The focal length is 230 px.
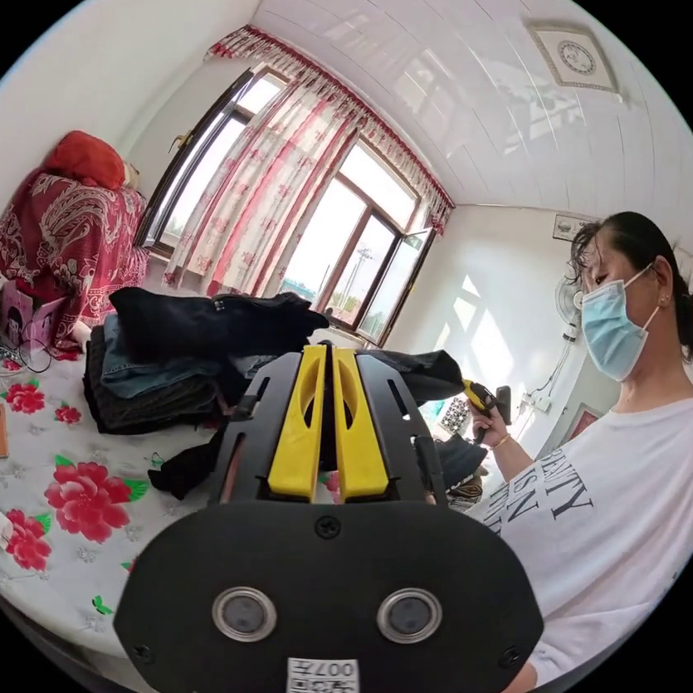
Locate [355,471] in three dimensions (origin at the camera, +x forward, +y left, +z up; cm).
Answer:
(6.5, -0.3, -3.8)

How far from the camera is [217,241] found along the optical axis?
5.363 ft

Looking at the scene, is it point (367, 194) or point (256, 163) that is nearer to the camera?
point (256, 163)

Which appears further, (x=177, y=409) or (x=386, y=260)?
(x=386, y=260)

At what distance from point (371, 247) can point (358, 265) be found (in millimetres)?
315

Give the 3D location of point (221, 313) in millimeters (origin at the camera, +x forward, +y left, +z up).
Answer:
(673, 397, 106)

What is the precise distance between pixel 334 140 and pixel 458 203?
2.20 metres

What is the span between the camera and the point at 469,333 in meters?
2.64

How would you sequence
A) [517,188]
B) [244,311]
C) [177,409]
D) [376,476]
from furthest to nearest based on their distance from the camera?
1. [517,188]
2. [244,311]
3. [177,409]
4. [376,476]

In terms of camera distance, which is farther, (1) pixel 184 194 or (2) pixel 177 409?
(1) pixel 184 194

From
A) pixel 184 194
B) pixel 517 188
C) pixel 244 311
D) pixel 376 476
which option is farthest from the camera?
pixel 517 188

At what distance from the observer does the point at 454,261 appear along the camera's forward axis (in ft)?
9.63

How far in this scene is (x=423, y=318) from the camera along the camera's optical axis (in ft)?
10.23

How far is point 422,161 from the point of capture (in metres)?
2.43

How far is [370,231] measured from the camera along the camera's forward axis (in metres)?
2.81

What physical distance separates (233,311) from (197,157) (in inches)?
69.13

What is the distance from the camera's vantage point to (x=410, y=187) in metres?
2.73

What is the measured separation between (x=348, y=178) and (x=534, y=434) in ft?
11.18

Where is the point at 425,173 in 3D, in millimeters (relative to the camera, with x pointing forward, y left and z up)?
(2582, -1104, 2335)

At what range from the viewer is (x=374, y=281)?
123.77 inches

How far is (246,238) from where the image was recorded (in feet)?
5.80

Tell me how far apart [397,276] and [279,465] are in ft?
10.98

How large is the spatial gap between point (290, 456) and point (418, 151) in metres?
3.47
